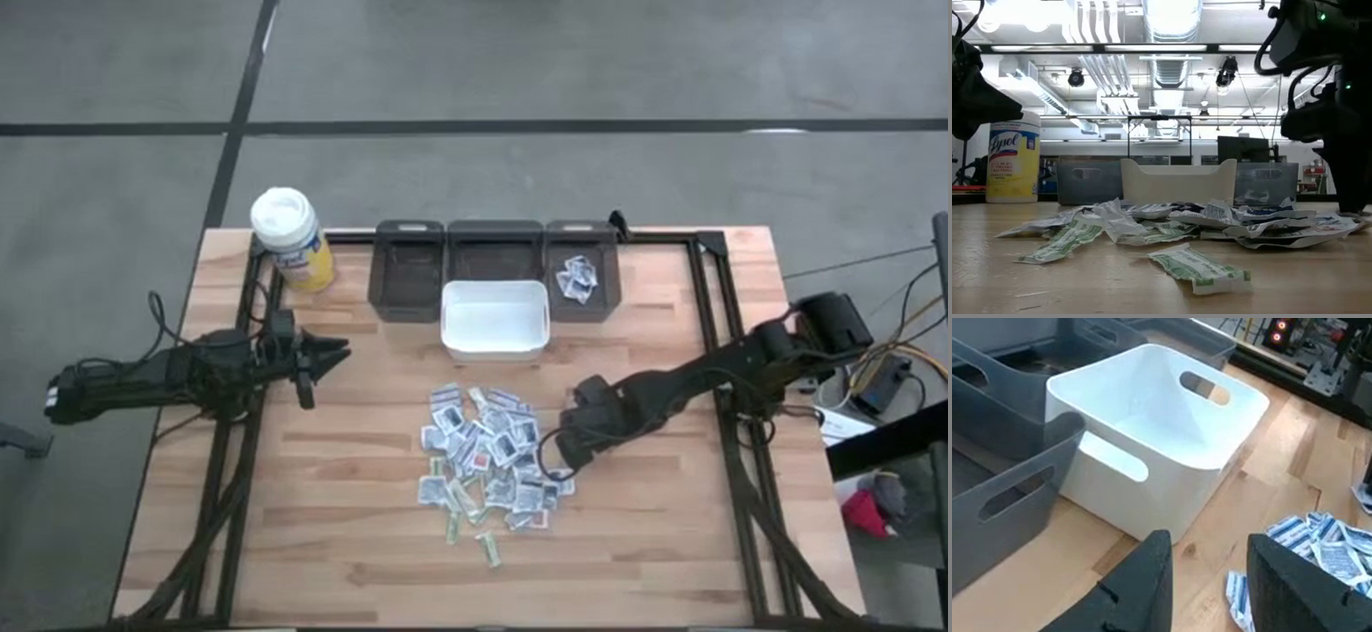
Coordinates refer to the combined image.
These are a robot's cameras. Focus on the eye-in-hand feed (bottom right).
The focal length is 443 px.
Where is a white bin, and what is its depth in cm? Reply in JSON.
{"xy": [1158, 429], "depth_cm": 47.9}
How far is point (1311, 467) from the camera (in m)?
0.554
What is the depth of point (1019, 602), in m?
0.273
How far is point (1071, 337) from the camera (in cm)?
54.5
